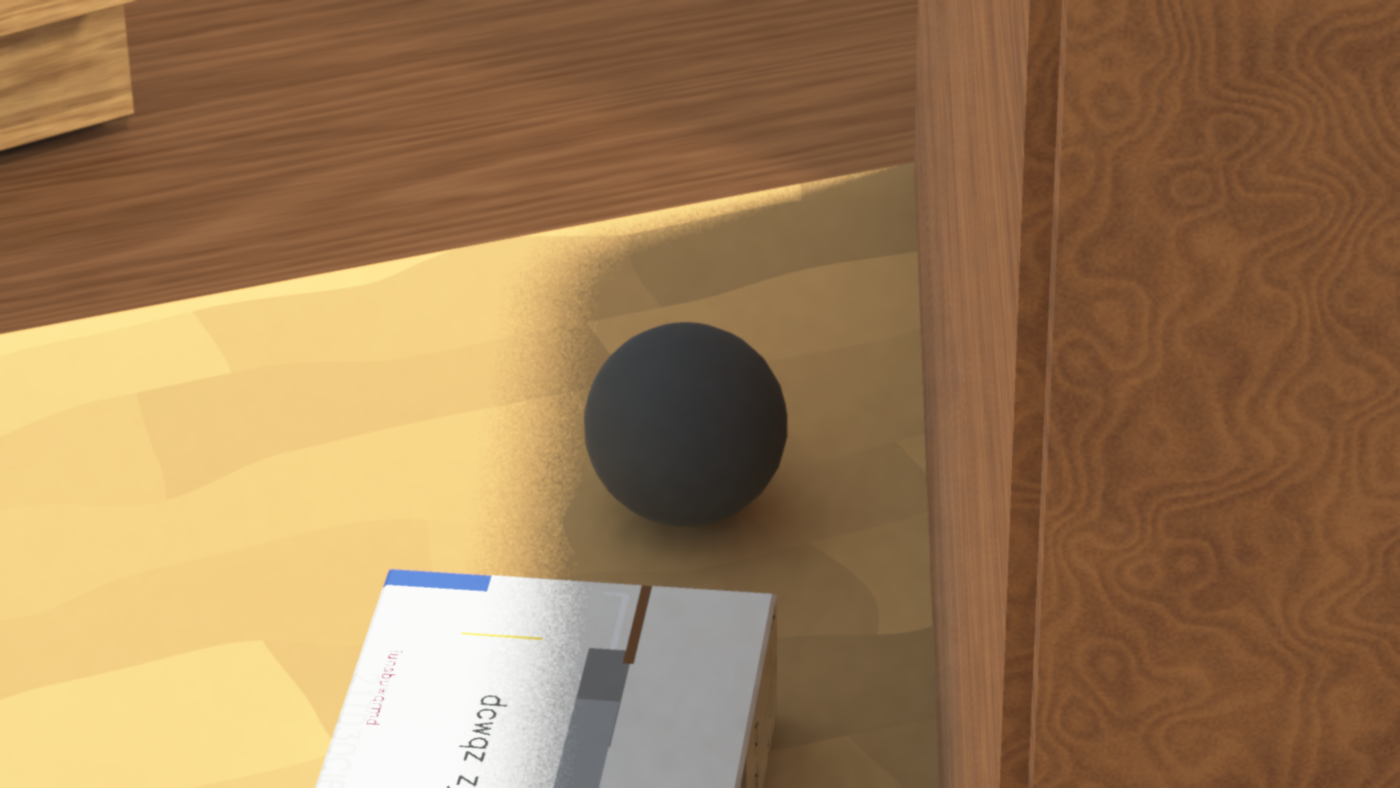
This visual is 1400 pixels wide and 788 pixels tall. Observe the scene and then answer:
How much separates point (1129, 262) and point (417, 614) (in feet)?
0.964

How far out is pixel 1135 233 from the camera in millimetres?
439

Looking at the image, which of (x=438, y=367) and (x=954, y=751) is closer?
(x=954, y=751)

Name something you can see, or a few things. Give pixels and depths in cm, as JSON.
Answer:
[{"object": "ball", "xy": [685, 424], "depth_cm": 76.0}]

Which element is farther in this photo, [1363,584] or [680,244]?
[680,244]

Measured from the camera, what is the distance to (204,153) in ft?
8.289

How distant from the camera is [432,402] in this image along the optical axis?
82.5cm

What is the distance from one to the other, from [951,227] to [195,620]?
0.593 feet

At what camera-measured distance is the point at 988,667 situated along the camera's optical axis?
20.59 inches

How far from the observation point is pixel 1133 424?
0.452 metres

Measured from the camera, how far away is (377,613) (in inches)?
28.08

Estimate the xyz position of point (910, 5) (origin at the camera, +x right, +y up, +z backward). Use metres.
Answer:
(0.142, 0.262, -2.692)

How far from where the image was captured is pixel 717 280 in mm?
865

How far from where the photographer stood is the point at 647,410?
761mm

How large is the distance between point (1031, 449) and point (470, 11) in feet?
7.380

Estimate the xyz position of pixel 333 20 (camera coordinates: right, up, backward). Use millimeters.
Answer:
(-246, 251, -2681)

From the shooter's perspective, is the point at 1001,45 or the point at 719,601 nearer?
the point at 1001,45

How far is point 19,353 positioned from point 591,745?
216 mm
